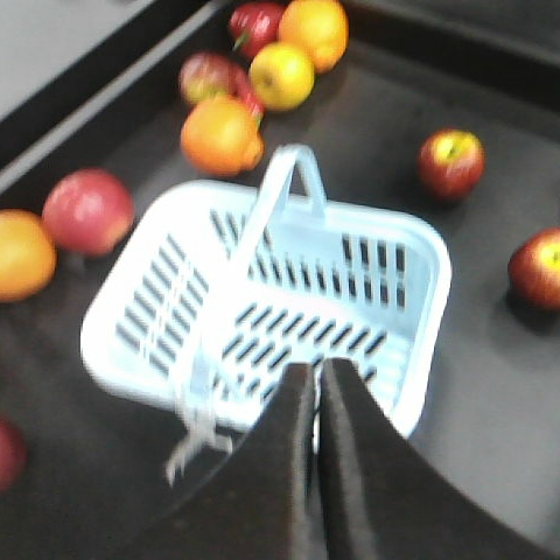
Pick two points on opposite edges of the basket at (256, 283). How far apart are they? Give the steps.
Real size: about 27.3 cm
Endpoints: (124, 248), (436, 332)
Size in pixels = sqrt((436 - 124)^2 + (332 - 248)^2) = 323 px
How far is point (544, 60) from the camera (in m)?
0.67
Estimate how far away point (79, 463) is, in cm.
55.9
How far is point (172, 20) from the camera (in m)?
0.88
